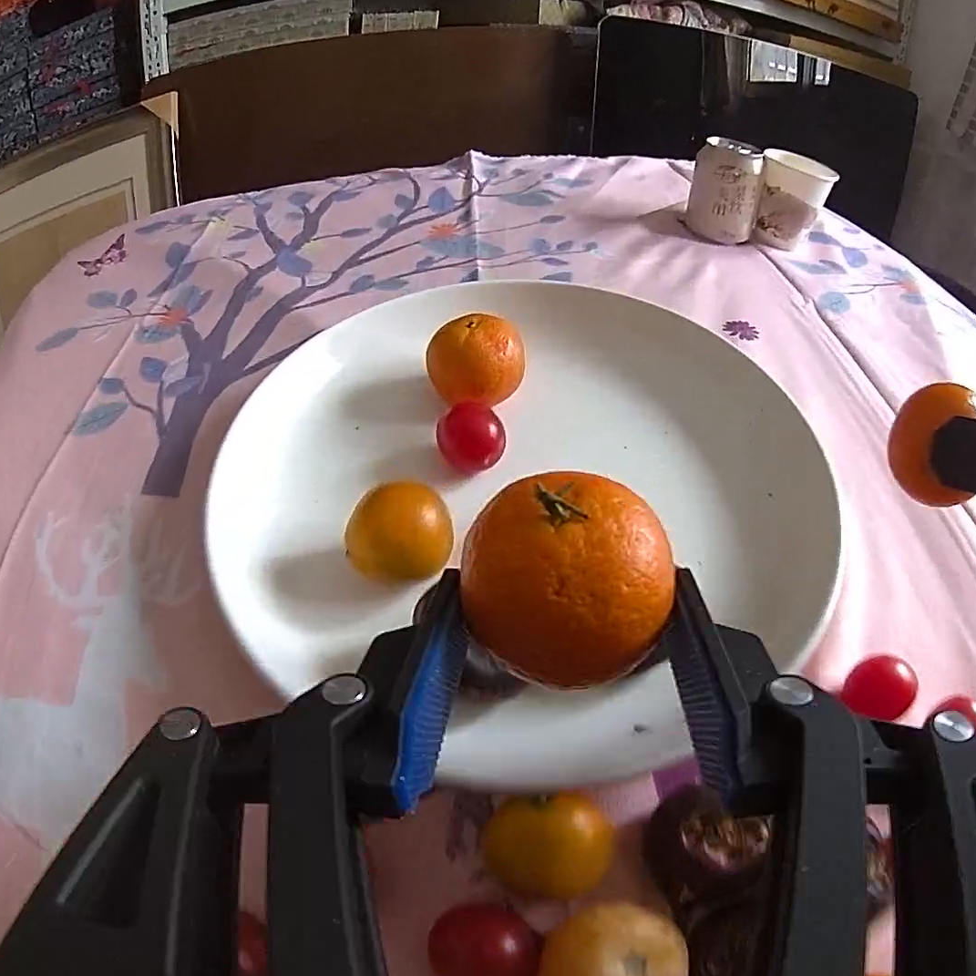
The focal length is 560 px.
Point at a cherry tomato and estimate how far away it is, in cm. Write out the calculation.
Position in the image: (469, 437)
Endpoints: (446, 413), (496, 463)
Size in pixels = sqrt((496 - 446)**2 + (463 - 413)**2) = 71 px
Real size ~ 3.0 cm
Depth = focal length * real size / size in pixels = 560 * 3.0 / 71 = 23.7 cm
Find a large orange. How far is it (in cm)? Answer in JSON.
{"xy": [565, 576], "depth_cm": 9.9}
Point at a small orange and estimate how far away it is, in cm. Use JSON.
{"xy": [474, 356], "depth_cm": 24.6}
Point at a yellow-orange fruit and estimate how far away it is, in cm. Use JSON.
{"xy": [397, 531], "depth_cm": 17.9}
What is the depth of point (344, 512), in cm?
22.1
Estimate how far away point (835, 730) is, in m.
0.066
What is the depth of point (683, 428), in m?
0.273
